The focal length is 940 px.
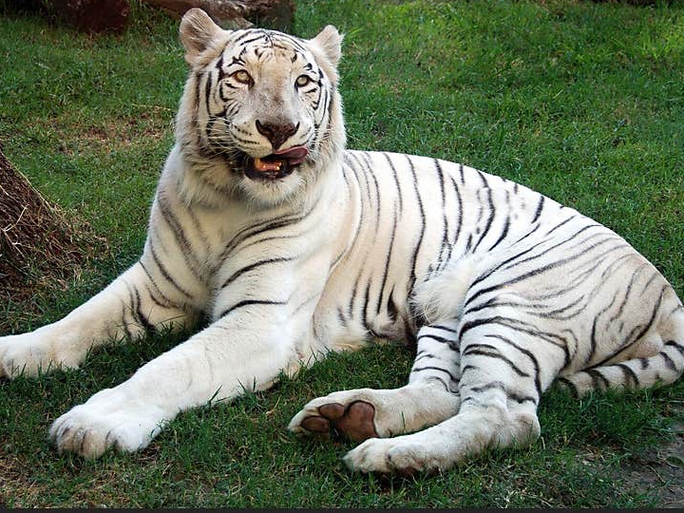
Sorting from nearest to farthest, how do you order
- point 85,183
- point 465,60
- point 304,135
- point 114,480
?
point 114,480 < point 304,135 < point 85,183 < point 465,60

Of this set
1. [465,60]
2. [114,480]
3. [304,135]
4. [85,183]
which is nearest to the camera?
[114,480]

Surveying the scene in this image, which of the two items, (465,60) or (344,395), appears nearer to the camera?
(344,395)

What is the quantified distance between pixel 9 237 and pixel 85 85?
264cm

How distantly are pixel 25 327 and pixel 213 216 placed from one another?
902mm

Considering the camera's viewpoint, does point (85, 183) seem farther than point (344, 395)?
Yes

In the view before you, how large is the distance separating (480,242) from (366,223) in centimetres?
47

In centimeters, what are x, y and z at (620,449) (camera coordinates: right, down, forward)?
(96, 66, 327)

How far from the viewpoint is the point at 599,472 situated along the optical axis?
307 centimetres

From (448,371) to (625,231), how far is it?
1960mm

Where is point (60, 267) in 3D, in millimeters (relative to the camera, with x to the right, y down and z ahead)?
(-1249, 48, 4155)

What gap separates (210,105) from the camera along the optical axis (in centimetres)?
343

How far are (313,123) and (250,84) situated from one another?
271 mm

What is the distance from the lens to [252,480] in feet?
9.32

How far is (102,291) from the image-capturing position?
391 cm

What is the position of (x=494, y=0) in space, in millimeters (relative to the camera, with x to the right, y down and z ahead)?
(1309, -2201, 8208)

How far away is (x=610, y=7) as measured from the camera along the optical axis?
8.17 m

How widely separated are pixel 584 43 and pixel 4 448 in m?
5.77

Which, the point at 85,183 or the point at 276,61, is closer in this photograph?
the point at 276,61

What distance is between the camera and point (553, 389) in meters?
3.44

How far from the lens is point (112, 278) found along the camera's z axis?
4193mm

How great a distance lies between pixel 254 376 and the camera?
335cm

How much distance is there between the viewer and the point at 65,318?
352 centimetres
